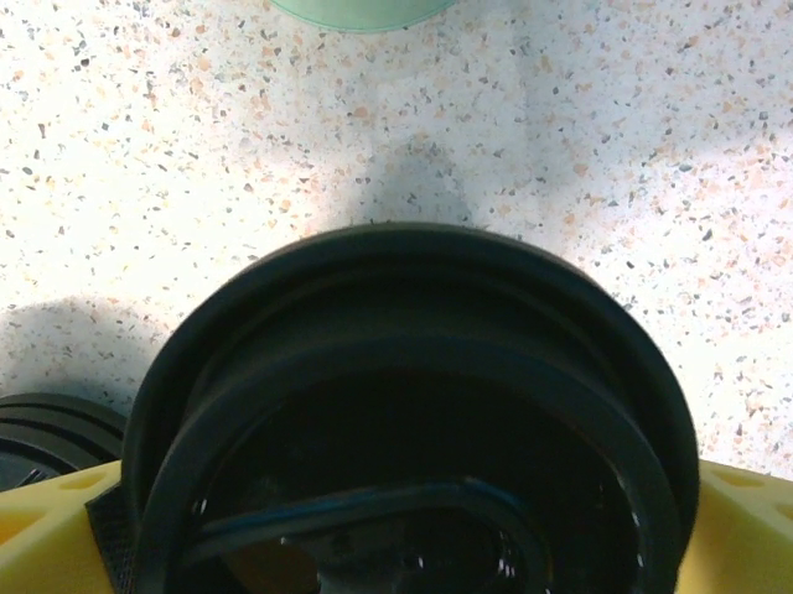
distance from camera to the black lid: 0.060 metres.
